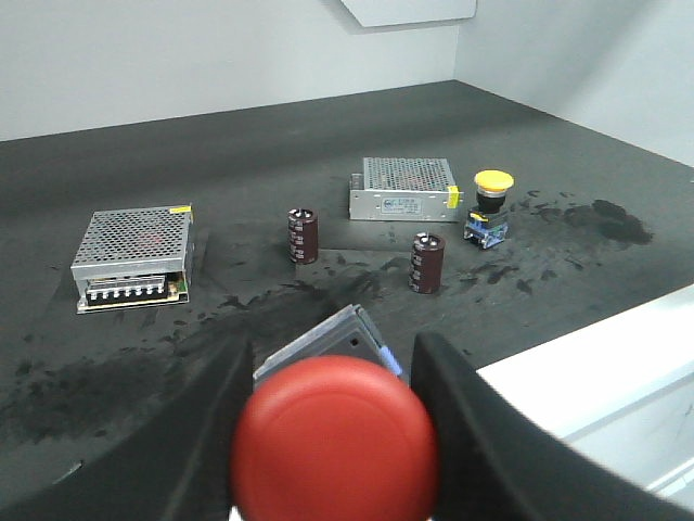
* **true distance the point at [670, 350] to the point at [343, 113]:** 681 millimeters.
* **the point at [343, 113] minus the point at [477, 218] depth:** 409 millimeters.
* **the point at [180, 187] to the point at [421, 74] straight line:** 648 millimeters.
* **the point at [519, 174]/the point at [421, 74] closer to camera:** The point at [519, 174].
* **Euclidean the point at [477, 218]–the point at [111, 256]:** 366 millimeters.
* **the point at [670, 350] range from camera:** 430 millimeters.
